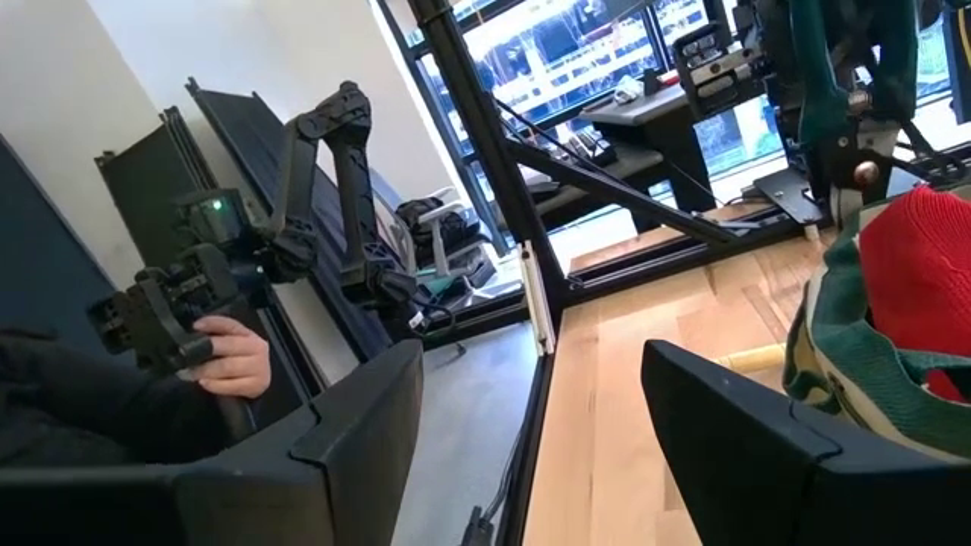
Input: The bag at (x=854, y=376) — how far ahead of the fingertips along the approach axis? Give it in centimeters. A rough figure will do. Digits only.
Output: 6
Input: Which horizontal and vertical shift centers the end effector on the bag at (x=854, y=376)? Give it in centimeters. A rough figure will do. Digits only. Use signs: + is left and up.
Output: (-12, -4)
